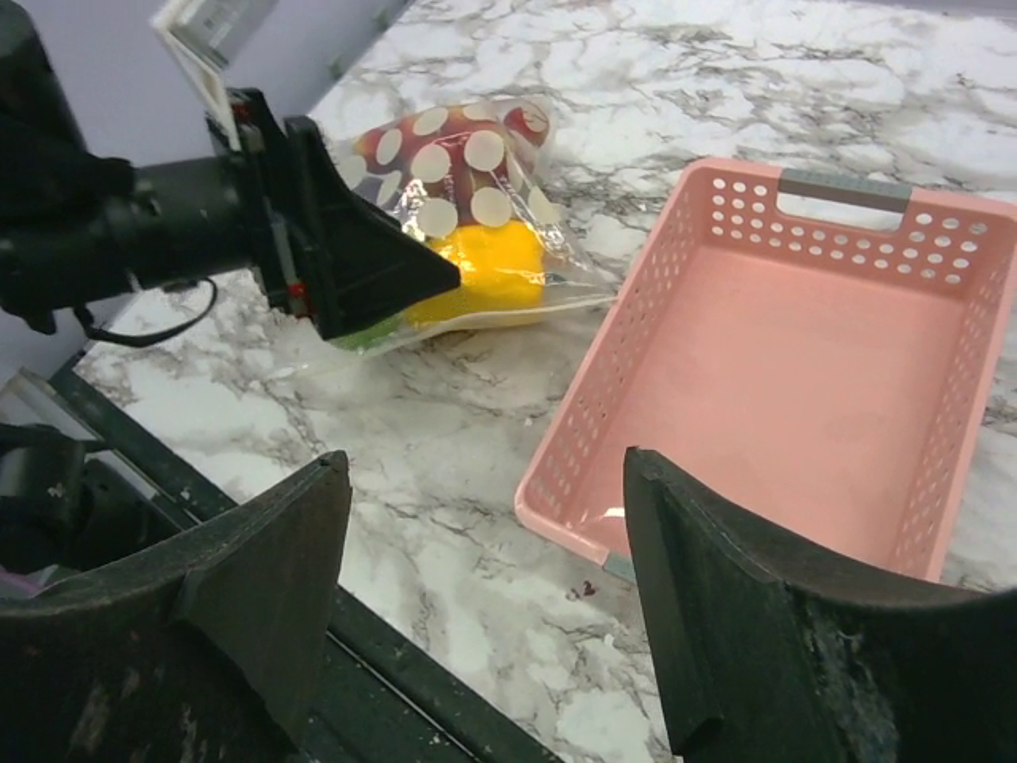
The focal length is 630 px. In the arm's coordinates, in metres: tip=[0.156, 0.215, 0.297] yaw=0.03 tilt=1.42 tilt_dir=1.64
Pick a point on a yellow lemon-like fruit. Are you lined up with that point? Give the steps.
Yellow lemon-like fruit: at (499, 261)
Spot straight below the gripper: (632, 647)
Offset right in the picture ≈ -0.053 m
Offset up in the picture ≈ 0.236 m
Picture right, in the arm's axes = (cos(yaw), sin(yaw)) = (cos(0.03), sin(0.03)) = (1.000, 0.030)
Picture up, in the arm's axes = (-sin(yaw), cos(yaw)) = (-0.030, 1.000)
Move = offset right * picture right + offset up * picture up = -0.053 * (1.000, 0.030) + 0.236 * (-0.030, 1.000) = (-0.060, 0.234) m
New position = tip + move = (0.156, 0.215) + (-0.060, 0.234) = (0.096, 0.449) m
Length of the move = sqrt((-0.060)^2 + 0.234^2) = 0.242 m
Lined up (within 0.02 m)? 0.242 >= 0.02, so no
